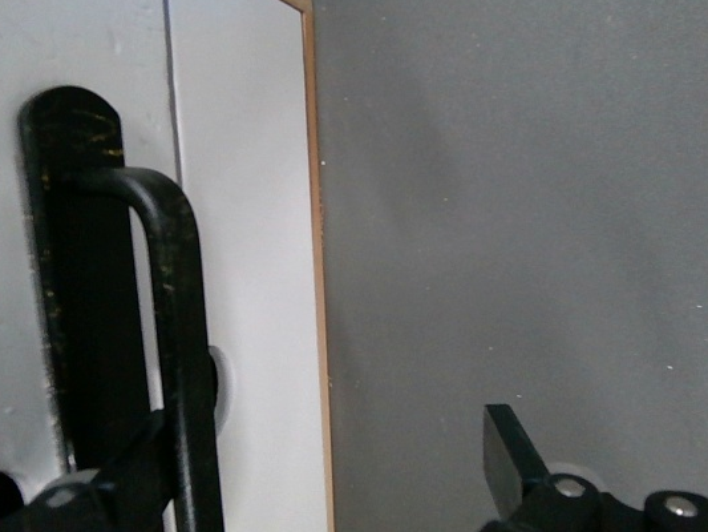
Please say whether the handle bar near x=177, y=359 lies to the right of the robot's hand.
no
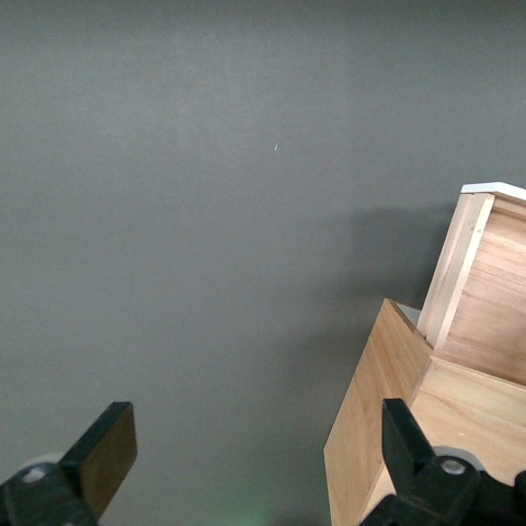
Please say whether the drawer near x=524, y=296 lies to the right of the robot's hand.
yes
